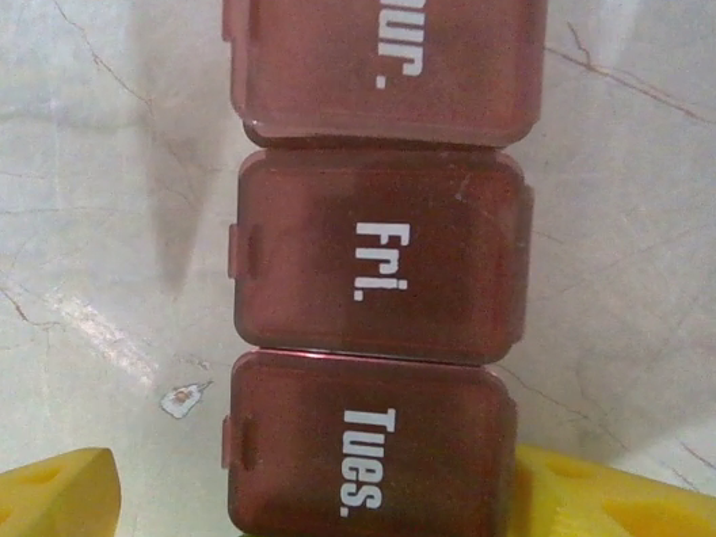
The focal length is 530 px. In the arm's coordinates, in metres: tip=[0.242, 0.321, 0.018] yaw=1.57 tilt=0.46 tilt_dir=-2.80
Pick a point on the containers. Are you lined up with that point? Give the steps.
Containers: at (381, 273)
Where the gripper would land: (300, 475)
Offset right in the image ~ 0.015 m
Offset up in the image ~ 0.036 m
Image right, in the arm's axes = (cos(yaw), sin(yaw)) = (cos(1.57), sin(1.57)) = (0.001, 1.000)
Image up, in the arm's axes = (-sin(yaw), cos(yaw)) = (-1.000, 0.001)
Move = offset right * image right + offset up * image up = 0.015 * (0.001, 1.000) + 0.036 * (-1.000, 0.001) = (-0.036, 0.015) m
Goal = tip + move = (0.242, 0.321) + (-0.036, 0.015) = (0.206, 0.336) m
Length of the move = sqrt((-0.036)**2 + 0.015**2) = 0.039 m
Lined up (within 0.02 m)? 0.039 >= 0.02, so no
